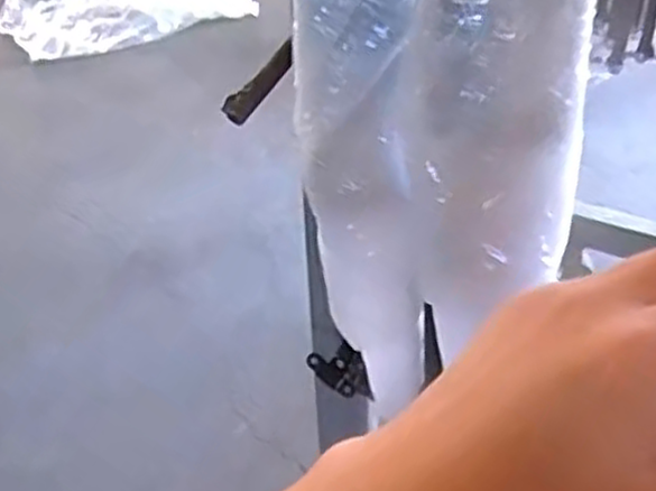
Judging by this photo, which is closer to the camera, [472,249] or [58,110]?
[472,249]

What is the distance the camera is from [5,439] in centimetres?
106.7

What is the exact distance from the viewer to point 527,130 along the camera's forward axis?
0.30 meters

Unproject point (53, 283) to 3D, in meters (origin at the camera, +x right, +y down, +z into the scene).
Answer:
(-0.423, 0.057, 1.247)

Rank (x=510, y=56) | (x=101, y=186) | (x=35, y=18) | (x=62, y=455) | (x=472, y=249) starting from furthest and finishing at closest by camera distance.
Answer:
1. (x=35, y=18)
2. (x=101, y=186)
3. (x=62, y=455)
4. (x=472, y=249)
5. (x=510, y=56)

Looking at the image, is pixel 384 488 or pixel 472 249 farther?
pixel 472 249

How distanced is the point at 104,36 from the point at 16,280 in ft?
2.39

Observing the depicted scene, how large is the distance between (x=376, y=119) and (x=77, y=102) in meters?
1.32

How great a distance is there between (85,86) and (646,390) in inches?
60.76

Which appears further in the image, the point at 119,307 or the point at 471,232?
the point at 119,307

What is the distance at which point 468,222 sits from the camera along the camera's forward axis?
31.4 cm

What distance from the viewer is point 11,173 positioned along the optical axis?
1420mm

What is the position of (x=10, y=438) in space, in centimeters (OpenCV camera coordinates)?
(-42.6, 25.9, 107.0)

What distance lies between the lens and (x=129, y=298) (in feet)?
4.04

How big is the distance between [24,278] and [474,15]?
1.11 meters

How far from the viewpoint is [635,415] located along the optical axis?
0.625ft

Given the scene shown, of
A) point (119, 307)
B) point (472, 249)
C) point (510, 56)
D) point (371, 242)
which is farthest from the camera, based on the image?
point (119, 307)

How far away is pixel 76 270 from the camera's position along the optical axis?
4.162 ft

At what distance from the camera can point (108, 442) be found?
111.0 centimetres

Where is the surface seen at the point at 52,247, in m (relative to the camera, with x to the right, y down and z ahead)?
(-0.442, 0.002, 1.301)

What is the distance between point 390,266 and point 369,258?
0.053 ft

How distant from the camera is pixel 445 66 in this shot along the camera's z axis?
0.29 m

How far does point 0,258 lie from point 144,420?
0.37 meters
